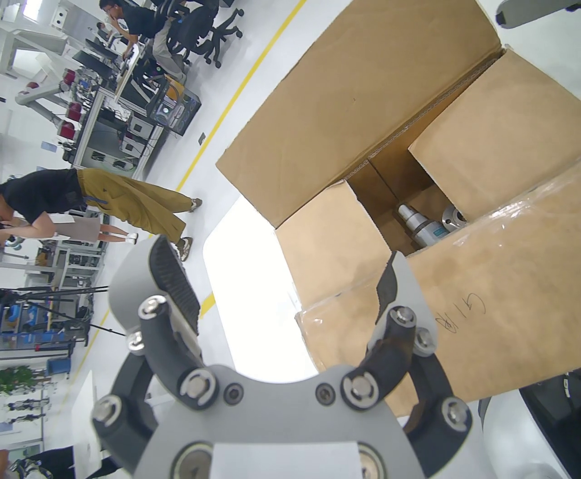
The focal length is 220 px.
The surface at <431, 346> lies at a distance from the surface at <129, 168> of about 4013 millimetres.
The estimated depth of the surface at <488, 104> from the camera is 187 millimetres.
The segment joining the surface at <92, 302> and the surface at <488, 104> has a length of 5812 millimetres.
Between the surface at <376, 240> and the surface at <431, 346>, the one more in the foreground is the surface at <431, 346>.
